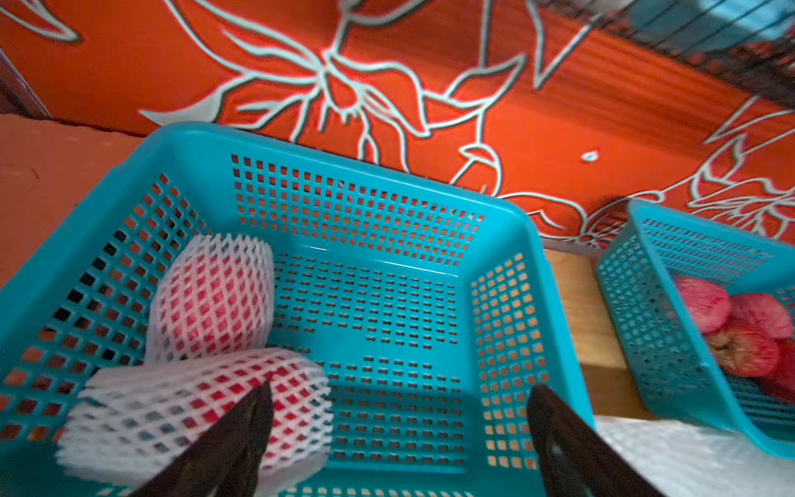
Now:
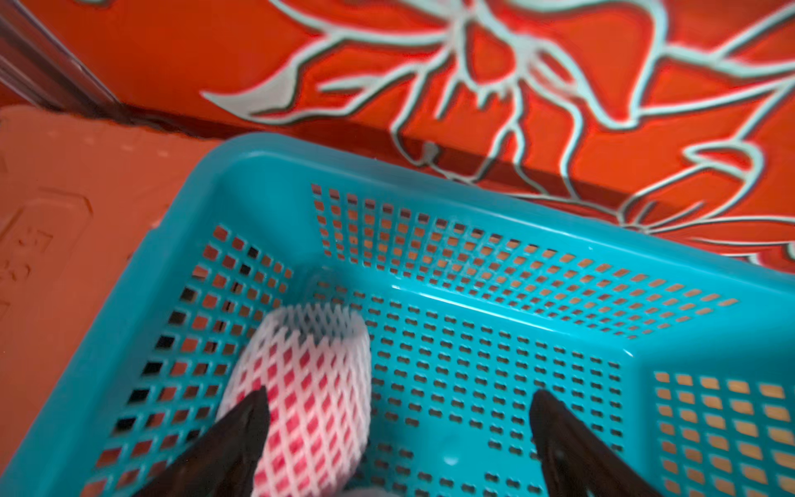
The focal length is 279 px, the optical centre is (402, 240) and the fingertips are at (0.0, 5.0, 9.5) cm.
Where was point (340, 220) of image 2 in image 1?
[252, 184]
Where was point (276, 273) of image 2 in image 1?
[200, 228]
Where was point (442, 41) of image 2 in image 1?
[314, 82]
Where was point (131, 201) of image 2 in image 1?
[76, 172]
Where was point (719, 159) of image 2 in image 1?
[477, 155]
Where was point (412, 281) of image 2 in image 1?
[308, 238]
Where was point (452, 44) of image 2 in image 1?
[320, 84]
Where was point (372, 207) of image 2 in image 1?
[273, 170]
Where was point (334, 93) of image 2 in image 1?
[248, 113]
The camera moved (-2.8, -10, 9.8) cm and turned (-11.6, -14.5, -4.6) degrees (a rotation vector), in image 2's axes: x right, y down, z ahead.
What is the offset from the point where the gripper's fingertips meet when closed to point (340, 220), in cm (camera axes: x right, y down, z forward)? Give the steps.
Same point in image 1: (252, 184)
Lens distortion: small
With the camera's turn undone = (252, 184) rotated by (11.6, 14.5, 4.6) degrees = (334, 121)
Shift in y = 121 - 220 = -99 px
Pixels from centre = 121 - 240 = -119 px
Depth = (focal length × move down - pixels from centre × move ahead) / shift = (279 × (-10) - (-119) × 9.8) / (-99) = (-2790 - (-1166.2)) / (-99) = -1623.8 / (-99) = 16.4 cm
Right of the camera = (x - centre x) × depth / focal length = (340 - 402) × 16.4 / 279 = -3.6 cm
Down from the camera = (y - centre y) × depth / focal length = (220 - 240) × 16.4 / 279 = -1.2 cm
From the fingertips = (right, down, depth) - fingertips = (-3.6, -1.2, 16.4) - (0.0, 5.0, 9.5) = (-3.6, -6.2, 6.9) cm
Between the fingers? no
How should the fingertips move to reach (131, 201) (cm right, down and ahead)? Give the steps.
Same point in image 1: (76, 172)
Lens distortion: small
With the camera's turn undone = (76, 172) rotated by (11.6, 14.5, 4.6) degrees = (199, 110)
Shift in y = 110 - 201 = -91 px
Pixels from centre = 110 - 240 = -130 px
Depth = (focal length × move down - pixels from centre × move ahead) / shift = (279 × (-10) - (-130) × 9.8) / (-91) = (-2790 - (-1274)) / (-91) = -1516 / (-91) = 16.7 cm
Right of the camera ≈ -16.3 cm
Down from the camera ≈ -2.2 cm
From the fingertips = (right, down, depth) - fingertips = (-16.3, -2.2, 16.7) - (0.0, 5.0, 9.5) = (-16.3, -7.2, 7.2) cm
Between the fingers? no
